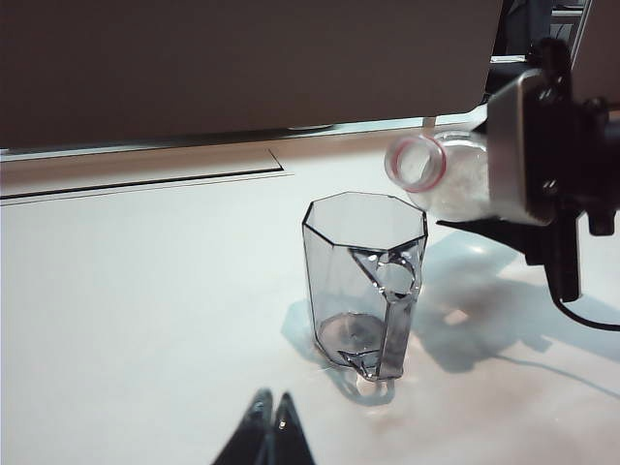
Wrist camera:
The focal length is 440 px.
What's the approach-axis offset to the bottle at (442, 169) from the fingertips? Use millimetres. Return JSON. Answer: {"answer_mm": 194}
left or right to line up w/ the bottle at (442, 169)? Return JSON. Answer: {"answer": "right"}
